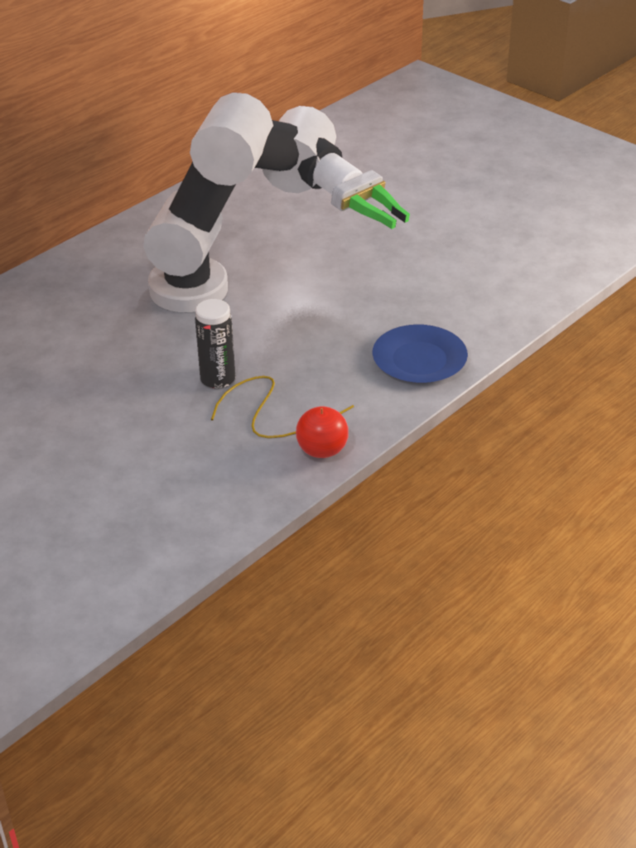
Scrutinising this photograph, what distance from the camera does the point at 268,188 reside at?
2782 millimetres

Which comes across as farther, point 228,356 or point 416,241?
point 416,241

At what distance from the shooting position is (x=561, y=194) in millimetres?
2750

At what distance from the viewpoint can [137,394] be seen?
7.482ft

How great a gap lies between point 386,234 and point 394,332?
1.104ft

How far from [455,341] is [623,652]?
2.411 feet

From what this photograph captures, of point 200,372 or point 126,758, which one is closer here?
point 200,372

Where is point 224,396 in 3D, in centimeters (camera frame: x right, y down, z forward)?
(-15.6, -4.6, 227.1)

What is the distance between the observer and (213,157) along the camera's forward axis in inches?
88.13

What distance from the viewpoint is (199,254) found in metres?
2.373

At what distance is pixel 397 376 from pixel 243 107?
51.6cm

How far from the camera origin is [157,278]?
2.478m

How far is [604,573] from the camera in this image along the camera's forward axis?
2785 millimetres

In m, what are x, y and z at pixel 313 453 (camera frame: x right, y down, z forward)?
(-0.007, 0.046, 2.122)

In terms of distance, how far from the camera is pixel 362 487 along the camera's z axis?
2.989 meters

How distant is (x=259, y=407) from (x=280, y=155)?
44.1 cm

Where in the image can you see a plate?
(420, 353)

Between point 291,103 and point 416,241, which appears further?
point 291,103
